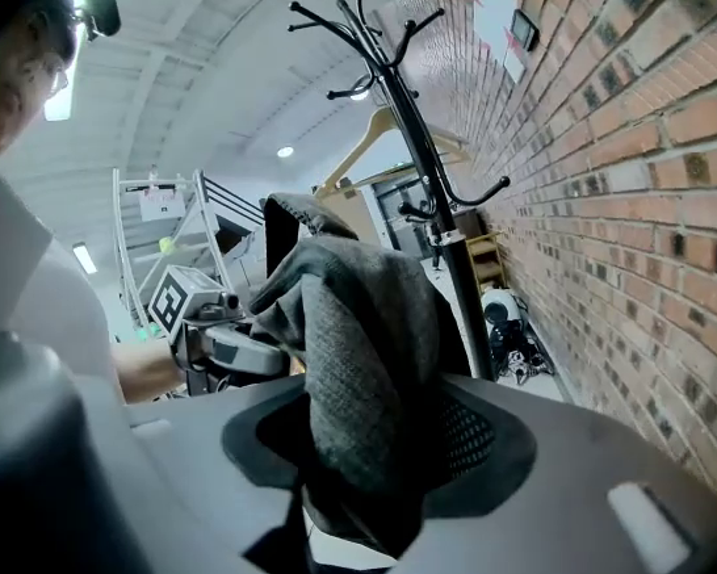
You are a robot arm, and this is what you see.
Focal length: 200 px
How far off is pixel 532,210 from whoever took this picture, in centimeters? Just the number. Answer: 67.7
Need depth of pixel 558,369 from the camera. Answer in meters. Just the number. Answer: 0.697
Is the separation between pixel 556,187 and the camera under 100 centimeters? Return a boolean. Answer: true
